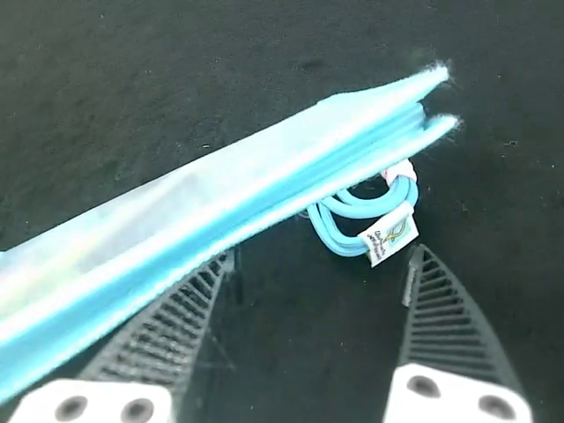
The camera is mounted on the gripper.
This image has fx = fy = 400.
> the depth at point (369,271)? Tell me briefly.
The range from the camera to point (369,271) is 8.2 in.
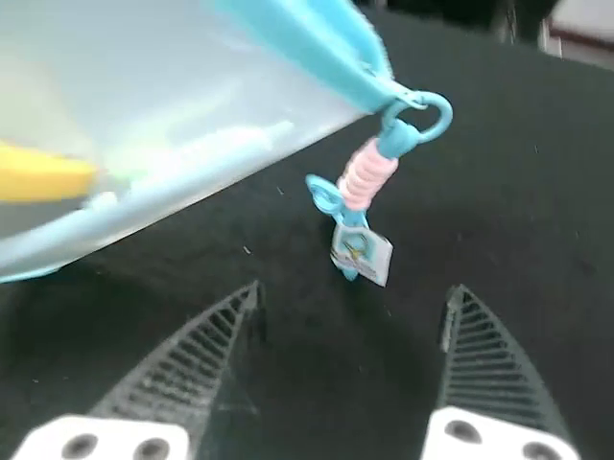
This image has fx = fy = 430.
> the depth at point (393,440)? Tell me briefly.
The range from the camera to point (393,440) is 7.7 in.
